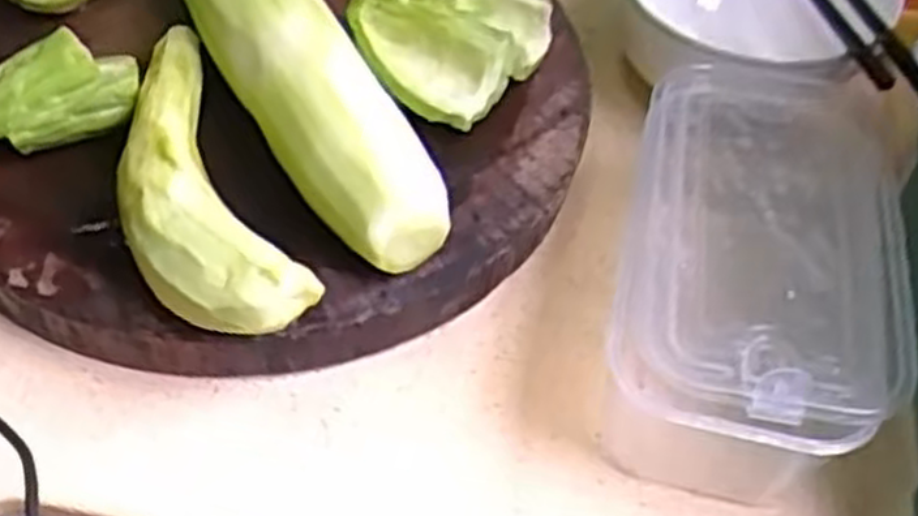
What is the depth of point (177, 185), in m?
0.45
